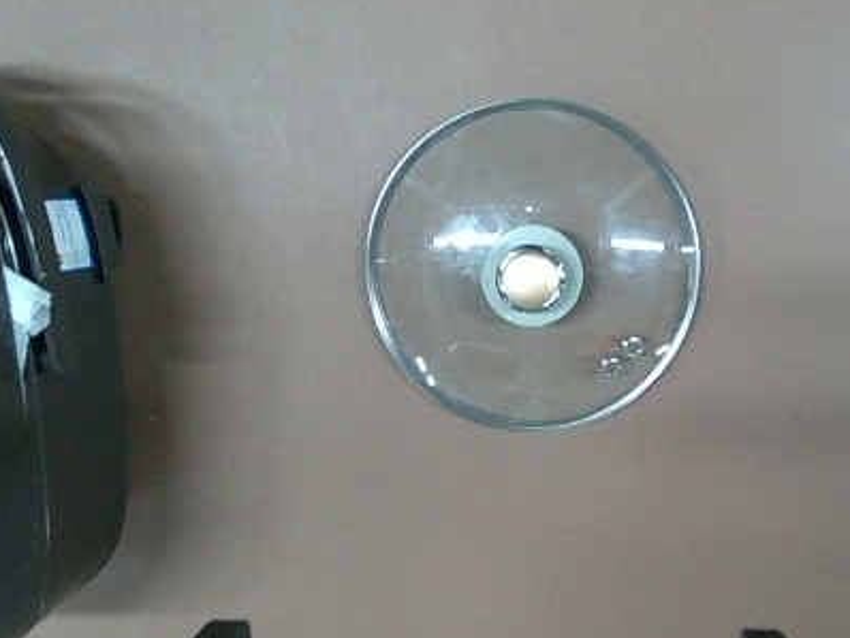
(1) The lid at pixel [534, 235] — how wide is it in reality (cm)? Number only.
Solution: 24.0
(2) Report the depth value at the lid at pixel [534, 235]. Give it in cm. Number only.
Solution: 56.1
